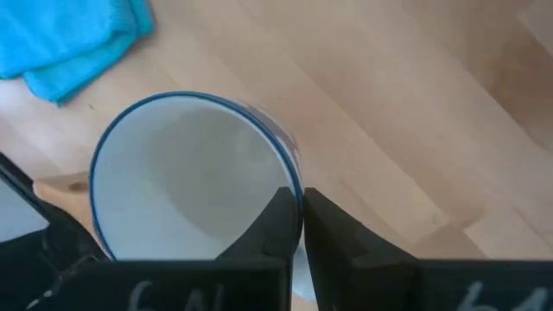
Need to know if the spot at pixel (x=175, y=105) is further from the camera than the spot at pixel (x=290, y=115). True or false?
False.
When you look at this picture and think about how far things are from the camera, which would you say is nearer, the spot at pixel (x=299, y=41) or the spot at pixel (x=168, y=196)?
spot at pixel (x=168, y=196)
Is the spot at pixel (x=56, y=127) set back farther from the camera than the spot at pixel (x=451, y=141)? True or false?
True.
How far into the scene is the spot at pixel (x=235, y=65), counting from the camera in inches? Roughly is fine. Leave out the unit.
10
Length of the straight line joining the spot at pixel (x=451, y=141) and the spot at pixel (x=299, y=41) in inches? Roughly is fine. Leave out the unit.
6
